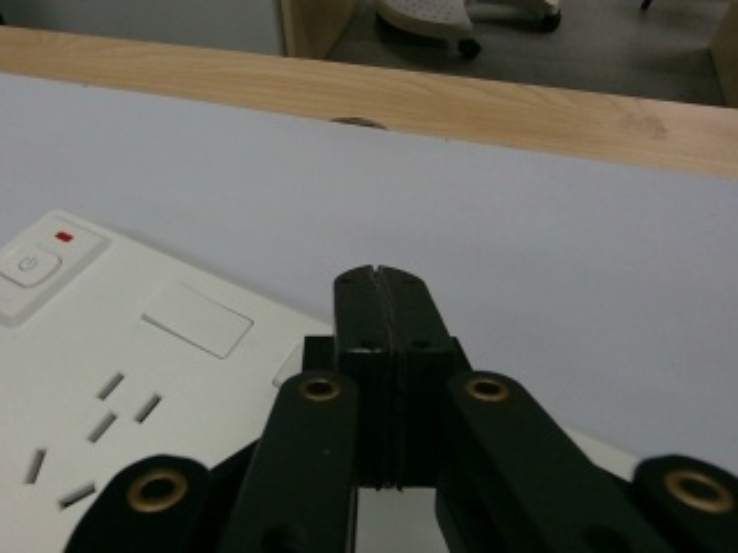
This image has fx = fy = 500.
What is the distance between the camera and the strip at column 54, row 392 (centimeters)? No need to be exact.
12 centimeters.
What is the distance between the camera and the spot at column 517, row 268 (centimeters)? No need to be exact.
18 centimeters.
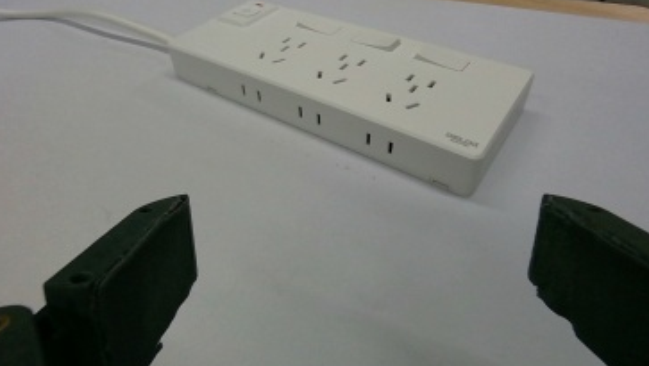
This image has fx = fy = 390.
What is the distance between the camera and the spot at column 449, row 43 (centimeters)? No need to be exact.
29 centimeters.
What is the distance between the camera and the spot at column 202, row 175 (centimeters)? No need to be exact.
20 centimeters.
